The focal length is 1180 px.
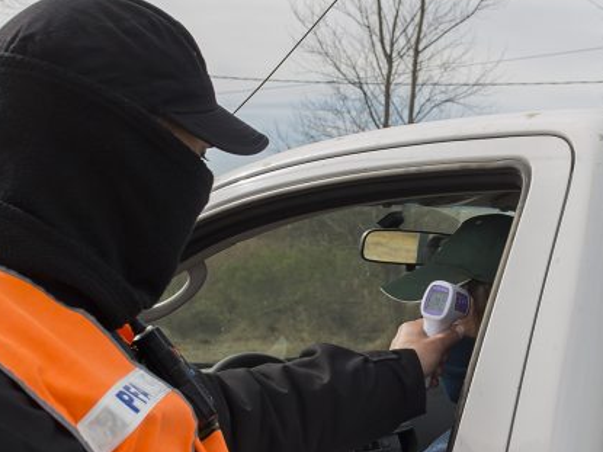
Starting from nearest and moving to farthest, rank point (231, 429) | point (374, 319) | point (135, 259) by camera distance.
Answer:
1. point (135, 259)
2. point (231, 429)
3. point (374, 319)

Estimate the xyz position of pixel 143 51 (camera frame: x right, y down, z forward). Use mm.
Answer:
(-171, -189, 1338)

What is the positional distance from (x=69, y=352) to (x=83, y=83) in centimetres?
29

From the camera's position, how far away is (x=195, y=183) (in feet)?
4.64

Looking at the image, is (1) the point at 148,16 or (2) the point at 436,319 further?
(2) the point at 436,319

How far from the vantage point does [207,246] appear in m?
2.63

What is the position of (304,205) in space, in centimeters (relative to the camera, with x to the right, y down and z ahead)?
(1, -4, 244)

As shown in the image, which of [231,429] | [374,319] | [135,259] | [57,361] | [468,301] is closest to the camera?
[57,361]

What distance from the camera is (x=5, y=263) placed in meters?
1.29

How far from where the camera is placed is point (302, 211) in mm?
2477

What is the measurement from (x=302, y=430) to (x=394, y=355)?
28cm

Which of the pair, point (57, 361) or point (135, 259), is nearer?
point (57, 361)

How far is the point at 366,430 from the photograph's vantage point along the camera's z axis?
2127 mm

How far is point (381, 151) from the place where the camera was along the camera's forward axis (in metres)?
2.25

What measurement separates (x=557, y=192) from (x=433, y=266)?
22.9 inches

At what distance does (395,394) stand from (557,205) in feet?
1.62

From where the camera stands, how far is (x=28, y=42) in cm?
131

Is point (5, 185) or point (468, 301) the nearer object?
point (5, 185)

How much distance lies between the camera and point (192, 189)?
4.63 ft

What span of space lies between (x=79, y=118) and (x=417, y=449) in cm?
193

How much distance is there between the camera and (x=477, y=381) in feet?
6.21

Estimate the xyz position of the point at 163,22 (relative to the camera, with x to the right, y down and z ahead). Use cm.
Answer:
(-16, -23, 140)

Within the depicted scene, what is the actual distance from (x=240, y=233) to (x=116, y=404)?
143 centimetres
